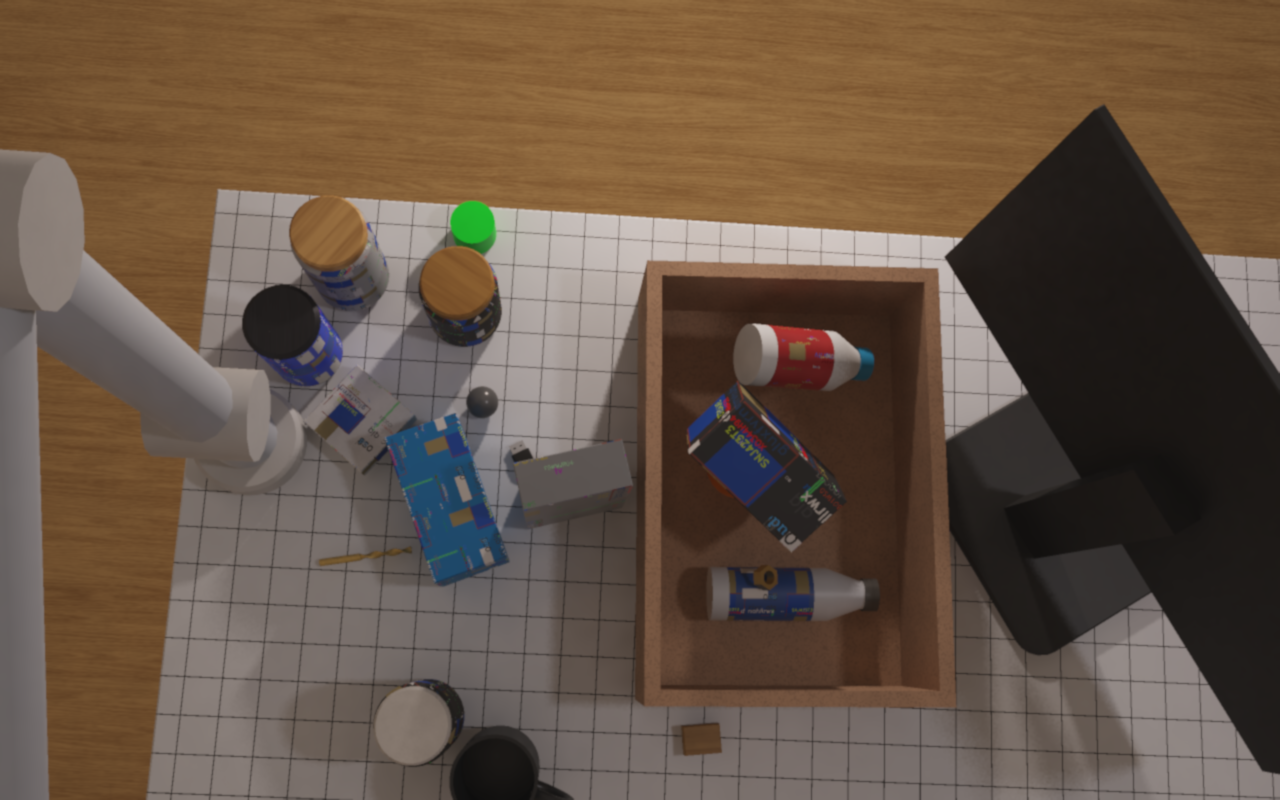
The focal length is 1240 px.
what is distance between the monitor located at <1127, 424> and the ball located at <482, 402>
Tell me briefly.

I'd say 55.4 centimetres.

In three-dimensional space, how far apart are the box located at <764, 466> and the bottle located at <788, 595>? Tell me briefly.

I'd say 14.7 centimetres.

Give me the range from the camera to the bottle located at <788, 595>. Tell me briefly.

Roughly 110.6 centimetres.

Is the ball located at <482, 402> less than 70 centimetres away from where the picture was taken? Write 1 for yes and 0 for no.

0

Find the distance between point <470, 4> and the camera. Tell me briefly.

Maybe 220.9 centimetres.

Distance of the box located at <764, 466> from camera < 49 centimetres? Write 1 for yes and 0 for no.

0

